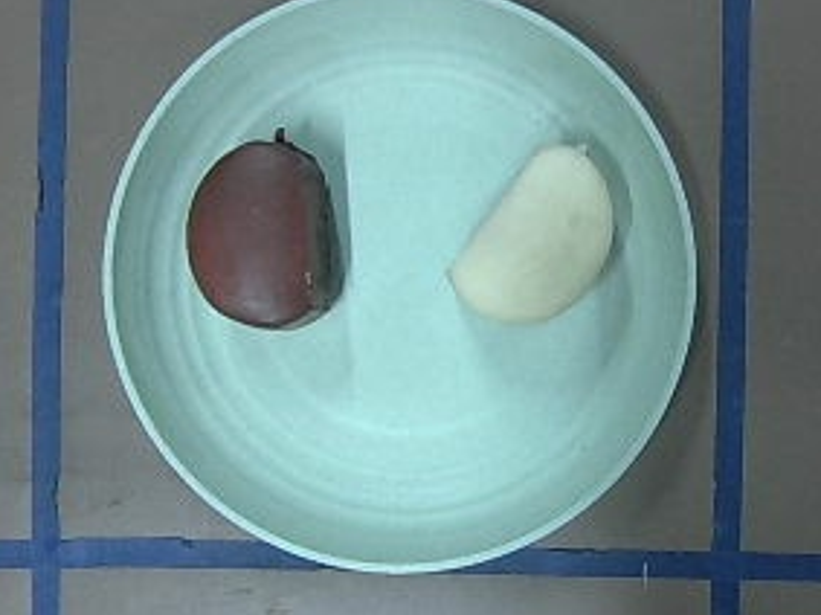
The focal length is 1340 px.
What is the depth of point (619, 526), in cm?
48.1
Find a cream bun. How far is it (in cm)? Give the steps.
Location: (535, 239)
Edge pixels: (490, 317), (599, 173)
Size in pixels = sqrt((599 - 490)^2 + (317 - 173)^2) = 181 px
Real size: about 6.0 cm
Distance from the camera = focal length * real size / size in pixels = 1340 * 6.0 / 181 = 44.4 cm
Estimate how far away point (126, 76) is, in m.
0.482
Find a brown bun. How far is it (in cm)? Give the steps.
Location: (265, 233)
Edge pixels: (233, 148), (292, 327)
Size in pixels = sqrt((292 - 233)^2 + (327 - 148)^2) = 188 px
Real size: about 6.2 cm
Distance from the camera = focal length * real size / size in pixels = 1340 * 6.2 / 188 = 44.2 cm
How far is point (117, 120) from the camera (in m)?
0.482
